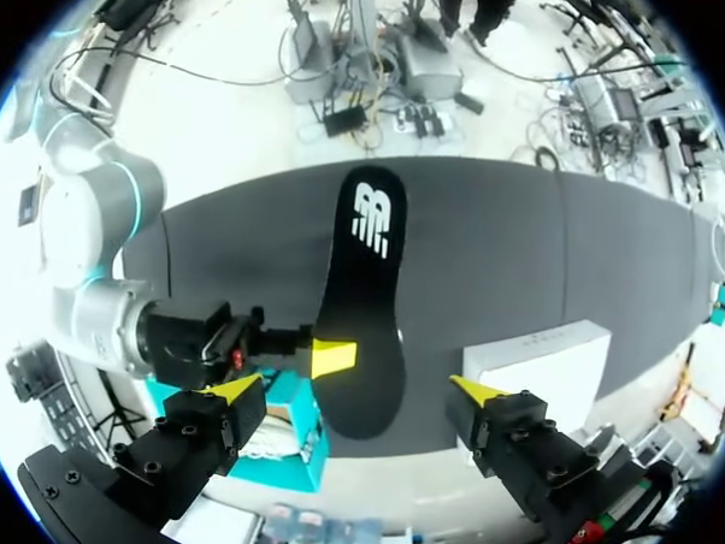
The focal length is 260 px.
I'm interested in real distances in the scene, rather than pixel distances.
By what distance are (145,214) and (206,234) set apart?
31.1cm

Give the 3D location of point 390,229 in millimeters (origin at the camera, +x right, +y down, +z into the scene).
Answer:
(23, -34, 202)

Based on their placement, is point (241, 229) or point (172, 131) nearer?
point (241, 229)

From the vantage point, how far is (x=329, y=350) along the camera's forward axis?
7.39 inches

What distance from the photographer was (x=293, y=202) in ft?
1.567

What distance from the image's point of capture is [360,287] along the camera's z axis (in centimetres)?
19.9

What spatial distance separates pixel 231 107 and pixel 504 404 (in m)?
1.759

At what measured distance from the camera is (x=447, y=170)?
0.452 meters

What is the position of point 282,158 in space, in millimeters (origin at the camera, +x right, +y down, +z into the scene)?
(-412, -595, 1183)

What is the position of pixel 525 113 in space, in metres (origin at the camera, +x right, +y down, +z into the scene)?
(0.975, -0.963, 1.071)

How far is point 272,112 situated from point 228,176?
44.1 cm

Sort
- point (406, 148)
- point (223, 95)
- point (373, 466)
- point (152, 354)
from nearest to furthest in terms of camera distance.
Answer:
point (152, 354)
point (373, 466)
point (406, 148)
point (223, 95)

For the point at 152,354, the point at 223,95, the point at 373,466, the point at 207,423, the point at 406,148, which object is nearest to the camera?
the point at 207,423

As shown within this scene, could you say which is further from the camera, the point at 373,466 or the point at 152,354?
the point at 373,466

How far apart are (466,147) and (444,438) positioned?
4.134ft

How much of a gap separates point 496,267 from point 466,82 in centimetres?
127.7

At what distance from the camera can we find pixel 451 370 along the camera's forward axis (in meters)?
0.500

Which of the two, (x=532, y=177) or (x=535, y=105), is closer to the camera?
(x=532, y=177)

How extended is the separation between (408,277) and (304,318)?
0.739 feet

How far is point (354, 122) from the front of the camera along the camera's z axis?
3.393 ft

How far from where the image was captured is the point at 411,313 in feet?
1.608

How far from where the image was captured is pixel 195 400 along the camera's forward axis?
0.217ft

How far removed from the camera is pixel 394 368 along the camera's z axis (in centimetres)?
21.0
